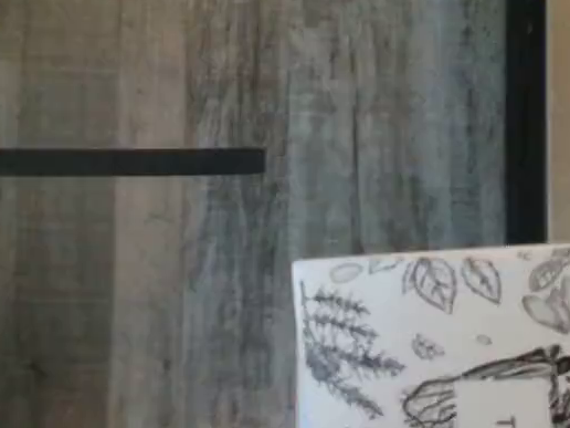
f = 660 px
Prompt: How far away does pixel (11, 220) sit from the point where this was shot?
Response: 45.4 cm

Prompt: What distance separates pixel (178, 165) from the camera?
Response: 46.1 cm

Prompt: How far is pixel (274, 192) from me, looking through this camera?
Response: 46.0 cm

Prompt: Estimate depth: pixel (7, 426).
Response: 44.2 cm

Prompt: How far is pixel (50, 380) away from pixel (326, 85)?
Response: 27.4 cm

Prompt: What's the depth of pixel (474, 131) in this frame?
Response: 46.9 cm

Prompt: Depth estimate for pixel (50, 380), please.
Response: 44.5 cm

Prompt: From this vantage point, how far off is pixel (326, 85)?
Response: 46.9 cm

